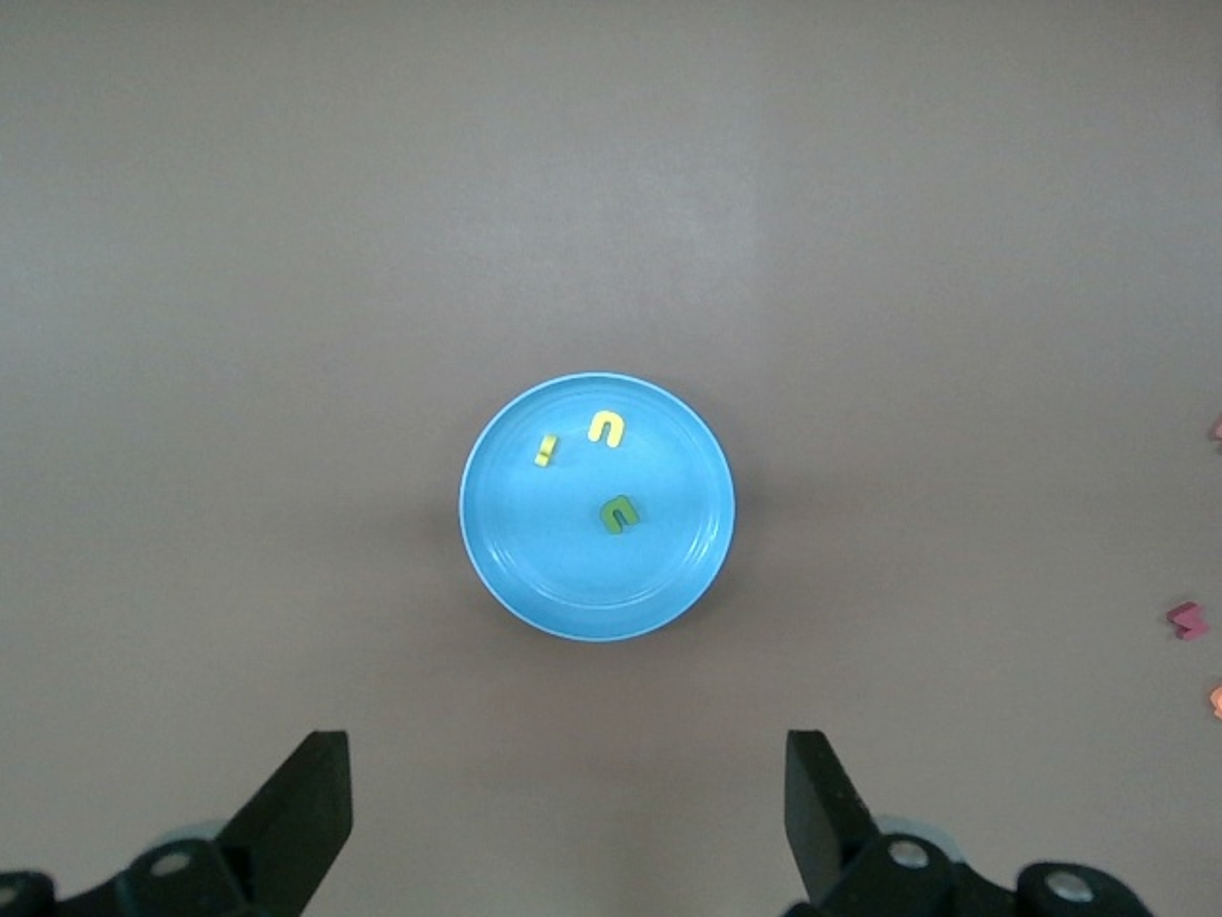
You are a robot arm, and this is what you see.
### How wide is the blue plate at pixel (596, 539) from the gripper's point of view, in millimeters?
About 197 mm

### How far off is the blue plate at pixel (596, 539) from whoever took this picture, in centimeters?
About 55.5 cm

